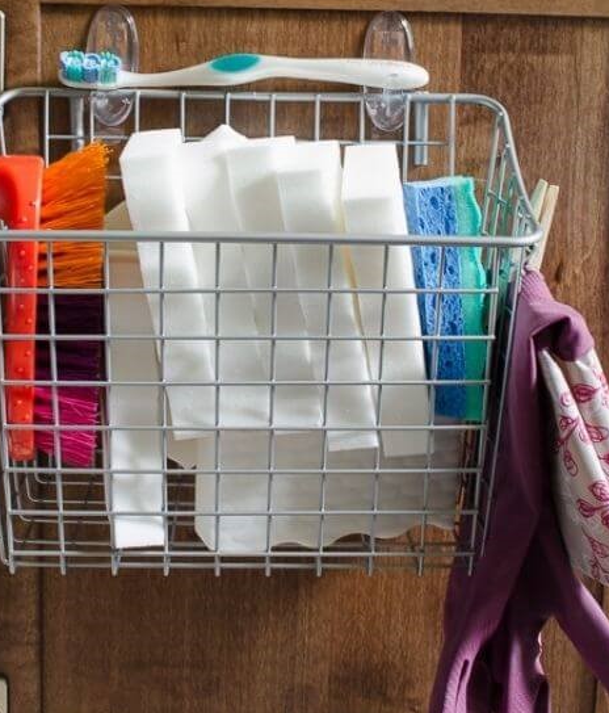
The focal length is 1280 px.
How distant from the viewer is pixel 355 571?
1.01 meters

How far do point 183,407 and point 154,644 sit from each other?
27cm

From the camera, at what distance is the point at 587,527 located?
82 centimetres

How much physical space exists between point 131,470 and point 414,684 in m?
0.33

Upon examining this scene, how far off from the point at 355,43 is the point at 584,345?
291 mm

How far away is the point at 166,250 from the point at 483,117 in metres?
0.29

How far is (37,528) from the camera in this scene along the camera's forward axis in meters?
0.98

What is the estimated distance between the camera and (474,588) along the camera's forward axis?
2.87ft

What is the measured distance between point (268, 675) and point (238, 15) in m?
0.51

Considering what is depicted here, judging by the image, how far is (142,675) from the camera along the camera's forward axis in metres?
1.02

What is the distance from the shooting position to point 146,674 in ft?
3.34

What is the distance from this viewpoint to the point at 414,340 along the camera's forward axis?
2.71ft

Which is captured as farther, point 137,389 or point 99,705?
point 99,705

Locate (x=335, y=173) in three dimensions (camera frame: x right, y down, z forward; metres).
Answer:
(0.02, -0.12, 0.82)

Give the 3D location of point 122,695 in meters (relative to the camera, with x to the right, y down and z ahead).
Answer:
(-0.14, 0.27, 1.02)

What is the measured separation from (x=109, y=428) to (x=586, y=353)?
1.01 ft

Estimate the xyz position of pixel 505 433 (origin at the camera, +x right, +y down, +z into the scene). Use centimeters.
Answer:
(13, 5, 86)

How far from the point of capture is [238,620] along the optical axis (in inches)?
39.9

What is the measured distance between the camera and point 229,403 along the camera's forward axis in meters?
0.83

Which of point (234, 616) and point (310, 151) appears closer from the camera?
point (310, 151)
